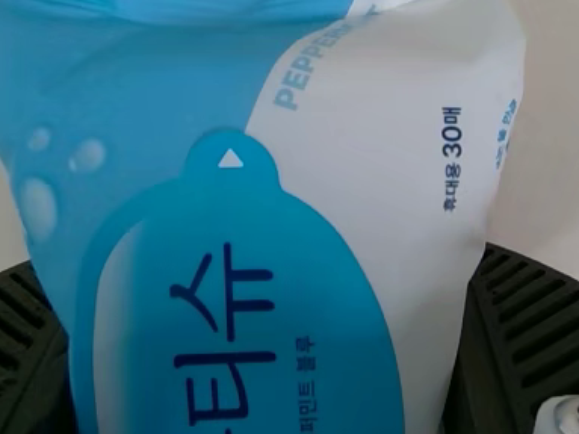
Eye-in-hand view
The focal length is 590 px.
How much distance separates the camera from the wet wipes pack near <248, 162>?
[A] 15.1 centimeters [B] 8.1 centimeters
[B] 8.1 centimeters
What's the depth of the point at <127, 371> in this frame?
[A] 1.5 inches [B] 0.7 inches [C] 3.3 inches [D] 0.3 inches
[C] 3.3 inches
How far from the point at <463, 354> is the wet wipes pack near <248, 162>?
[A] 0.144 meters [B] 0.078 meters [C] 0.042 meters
[C] 0.042 meters
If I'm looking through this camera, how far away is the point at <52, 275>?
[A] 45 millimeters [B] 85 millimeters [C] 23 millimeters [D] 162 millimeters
[B] 85 millimeters
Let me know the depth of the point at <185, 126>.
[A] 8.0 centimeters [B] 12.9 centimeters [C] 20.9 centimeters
[A] 8.0 centimeters
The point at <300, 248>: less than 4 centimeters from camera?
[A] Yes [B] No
[B] No
